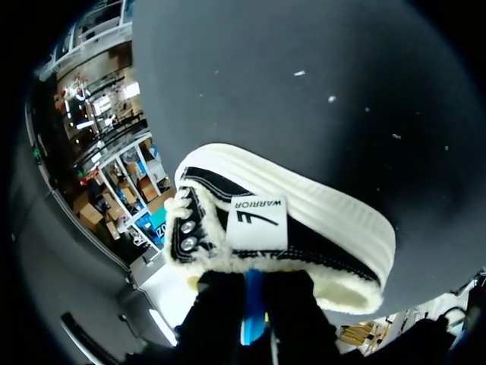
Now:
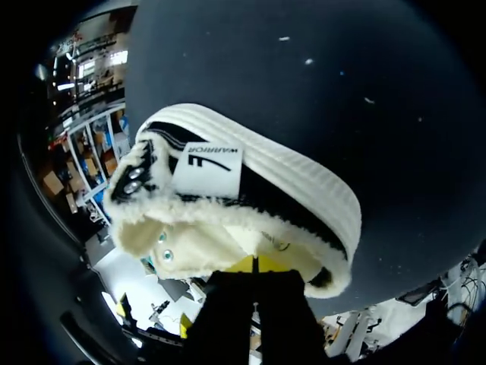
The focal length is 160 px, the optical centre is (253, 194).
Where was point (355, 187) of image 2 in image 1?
[389, 214]
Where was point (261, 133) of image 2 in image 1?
[297, 172]
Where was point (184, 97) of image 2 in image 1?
[214, 137]
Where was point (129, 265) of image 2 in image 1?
[177, 283]
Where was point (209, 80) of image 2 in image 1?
[234, 121]
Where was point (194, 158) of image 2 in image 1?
[243, 214]
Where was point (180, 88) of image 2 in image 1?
[206, 128]
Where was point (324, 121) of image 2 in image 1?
[355, 158]
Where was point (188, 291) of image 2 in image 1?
hidden
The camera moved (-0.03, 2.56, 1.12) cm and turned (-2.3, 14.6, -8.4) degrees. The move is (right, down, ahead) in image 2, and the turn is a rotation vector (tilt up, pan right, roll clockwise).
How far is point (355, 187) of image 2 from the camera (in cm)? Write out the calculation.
In image 1: (389, 214)
Lens distortion: too large to triangulate
Estimated depth ≈ 8.6 cm
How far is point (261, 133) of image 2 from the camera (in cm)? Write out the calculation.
In image 1: (297, 172)
Lens distortion: small
With the camera's turn undone = (297, 172) rotated by (2.3, -14.6, 8.4) degrees = (259, 170)
Disparity in y = 170 - 133 = 37 px
Pixels from centre = 170 - 194 = -24 px
Depth = (focal length × move down - pixels from centre × move ahead) / disparity = (160 × 2.56 - (-24) × 1.12) / 37 = (409.6 - (-26.88)) / 37 = 436.48 / 37 = 11.8 cm
